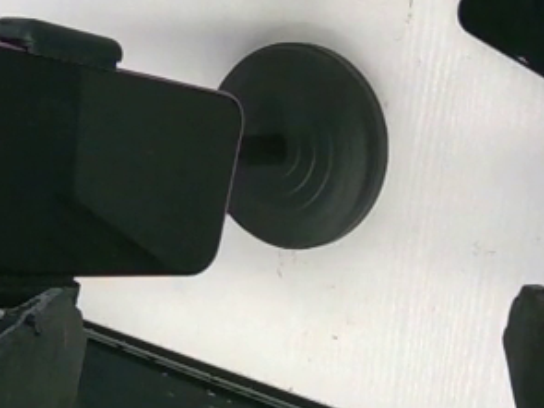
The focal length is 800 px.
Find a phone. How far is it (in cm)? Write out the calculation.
Pixel: (2, 161)
Edges: (4, 274), (33, 54)
Apparent span = sqrt((33 - 4)^2 + (274 - 54)^2) = 222 px
True span: about 6.6 cm
Depth = focal length * true span / apparent span = 800 * 6.6 / 222 = 23.8 cm
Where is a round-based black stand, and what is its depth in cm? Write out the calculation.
Pixel: (312, 152)
Edges: (300, 44), (312, 247)
Apparent span = sqrt((312 - 300)^2 + (247 - 44)^2) = 203 px
True span: about 10.9 cm
Depth = focal length * true span / apparent span = 800 * 10.9 / 203 = 43.0 cm
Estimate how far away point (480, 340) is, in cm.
39.8
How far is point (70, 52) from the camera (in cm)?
24.9
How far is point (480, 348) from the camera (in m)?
0.398
